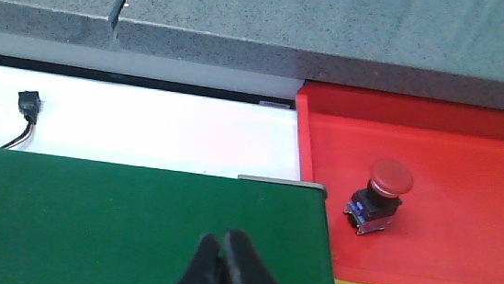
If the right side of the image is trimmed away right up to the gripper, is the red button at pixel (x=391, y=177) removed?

yes

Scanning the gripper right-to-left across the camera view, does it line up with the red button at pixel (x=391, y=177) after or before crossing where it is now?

before

